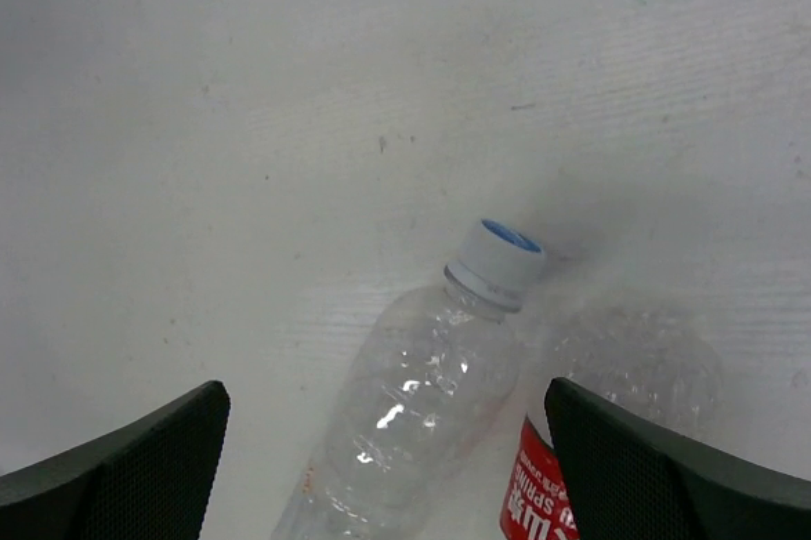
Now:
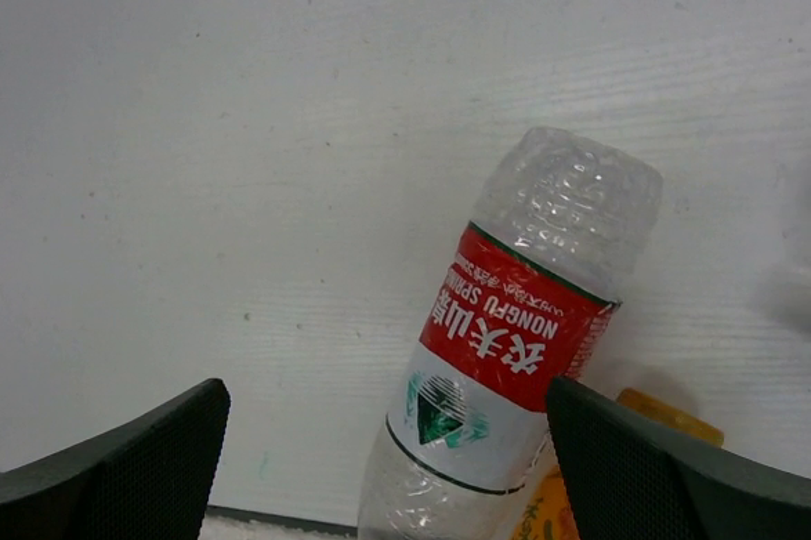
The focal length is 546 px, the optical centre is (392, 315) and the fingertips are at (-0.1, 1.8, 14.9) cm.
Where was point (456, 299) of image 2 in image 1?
[529, 504]
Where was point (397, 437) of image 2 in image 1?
out of view
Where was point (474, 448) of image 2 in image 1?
out of view
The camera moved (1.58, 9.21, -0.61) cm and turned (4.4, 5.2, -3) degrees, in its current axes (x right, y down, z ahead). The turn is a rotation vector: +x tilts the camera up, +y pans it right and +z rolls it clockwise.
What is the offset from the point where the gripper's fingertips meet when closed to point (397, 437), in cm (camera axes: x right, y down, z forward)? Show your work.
Match in image 1: out of view, so can't triangulate
Depth by eye ~ 20.9 cm
Right of the camera = (x - centre x) * depth / focal length = (397 - 392) * 20.9 / 546 = 0.2 cm
Down from the camera = (y - centre y) * depth / focal length = (437 - 315) * 20.9 / 546 = 4.7 cm
From the fingertips = (right, down, depth) - fingertips = (0.2, 4.7, 20.9) - (-0.1, 1.8, 14.9) = (0.3, 2.9, 6.0) cm
If I closed now, would that point be between the fingertips? no
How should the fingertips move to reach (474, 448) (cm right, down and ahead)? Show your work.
Match in image 1: out of view, so can't triangulate
Depth by eye ~ 19.4 cm
Right of the camera = (x - centre x) * depth / focal length = (474 - 392) * 19.4 / 546 = 2.9 cm
Down from the camera = (y - centre y) * depth / focal length = (448 - 315) * 19.4 / 546 = 4.7 cm
From the fingertips = (right, down, depth) - fingertips = (2.9, 4.7, 19.4) - (-0.1, 1.8, 14.9) = (3.0, 2.9, 4.5) cm
If I closed now, would that point be between the fingertips? no
